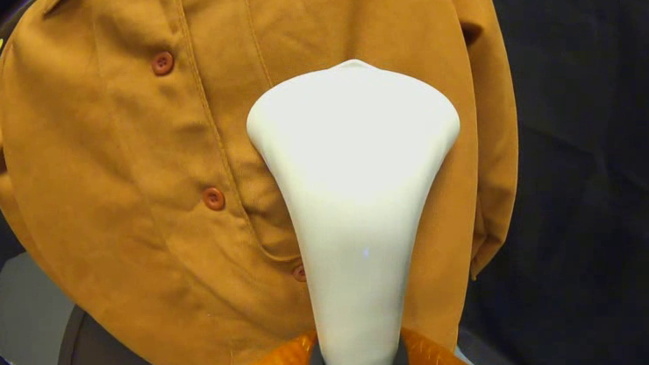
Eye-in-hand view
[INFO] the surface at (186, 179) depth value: 15 cm
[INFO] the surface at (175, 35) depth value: 12 cm
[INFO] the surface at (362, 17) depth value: 13 cm
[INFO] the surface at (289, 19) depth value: 13 cm
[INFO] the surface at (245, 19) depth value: 12 cm
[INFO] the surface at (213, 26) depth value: 12 cm
